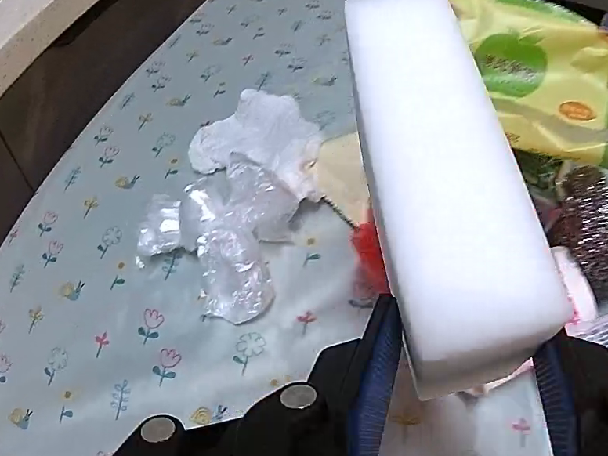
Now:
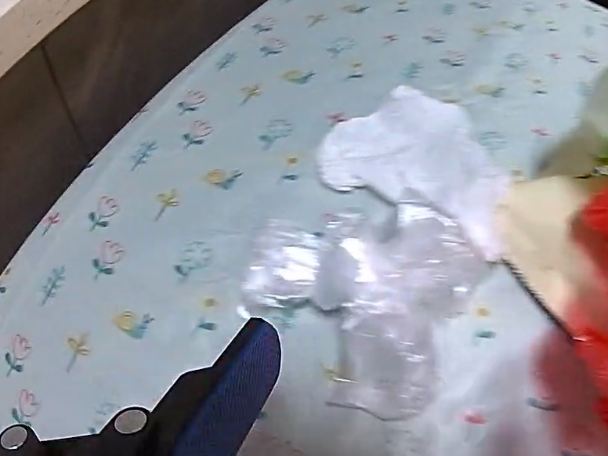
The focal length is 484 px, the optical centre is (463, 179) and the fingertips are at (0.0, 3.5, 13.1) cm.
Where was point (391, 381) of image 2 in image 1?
[234, 292]
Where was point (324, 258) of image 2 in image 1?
[181, 209]
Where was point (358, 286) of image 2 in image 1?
[203, 223]
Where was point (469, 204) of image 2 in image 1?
[285, 159]
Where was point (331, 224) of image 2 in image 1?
[187, 187]
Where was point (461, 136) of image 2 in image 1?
[290, 116]
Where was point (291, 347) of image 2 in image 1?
[174, 284]
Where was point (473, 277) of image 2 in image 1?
[289, 210]
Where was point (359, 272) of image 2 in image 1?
[202, 213]
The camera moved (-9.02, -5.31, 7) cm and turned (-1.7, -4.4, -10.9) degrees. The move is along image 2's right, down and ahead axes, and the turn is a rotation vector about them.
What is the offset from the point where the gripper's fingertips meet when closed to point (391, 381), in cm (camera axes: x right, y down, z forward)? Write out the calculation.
Same point in image 1: (234, 292)
Lens distortion: significant, but it mostly cancels in the depth
Corrected for the turn = (234, 292) rotated by (1.7, 4.4, 10.9) degrees = (264, 233)
Parallax in y = 233 - 381 = -148 px
Pixels from centre = 233 - 179 = 54 px
Depth = (focal length × move down - pixels from centre × move ahead) / parallax = (484 × (-5.31) - 54 × 7) / (-148) = (-2570.04 - 378) / (-148) = -2948.04 / (-148) = 19.9 cm
Right of the camera ≈ -3.2 cm
Down from the camera ≈ 9.0 cm
Offset = (right, down, depth) - fingertips = (-3.2, 9.0, 19.9) - (0.0, 3.5, 13.1) = (-3.2, 5.5, 6.8) cm
Between the fingers? no
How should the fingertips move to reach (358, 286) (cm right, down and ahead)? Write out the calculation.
Same point in image 1: (203, 223)
Lens distortion: significant, but it mostly cancels in the depth
Corrected for the turn = (203, 223) rotated by (1.7, 4.4, 10.9) degrees = (247, 163)
Parallax in y = 163 - 286 = -123 px
Pixels from centre = 163 - 179 = -16 px
Depth = (focal length × move down - pixels from centre × move ahead) / parallax = (484 × (-5.31) - (-16) × 7) / (-123) = (-2570.04 - (-112)) / (-123) = -2458.04 / (-123) = 20.0 cm
Right of the camera ≈ -4.5 cm
Down from the camera ≈ 4.6 cm
Offset = (right, down, depth) - fingertips = (-4.5, 4.6, 20.0) - (0.0, 3.5, 13.1) = (-4.5, 1.1, 6.9) cm
Between the fingers? no
